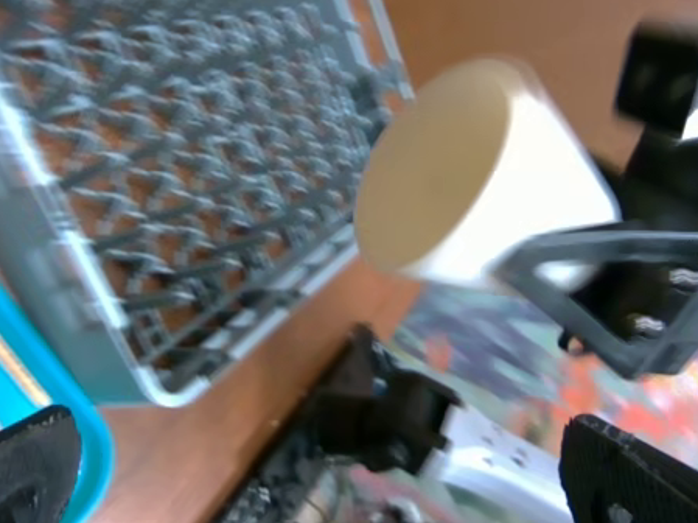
What left-right shift would put the TCP in line with the grey dish rack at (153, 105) (inches)? Spell it out.
left: six inches
distance from camera to the grey dish rack (inches)? Spell it out.
eighteen inches
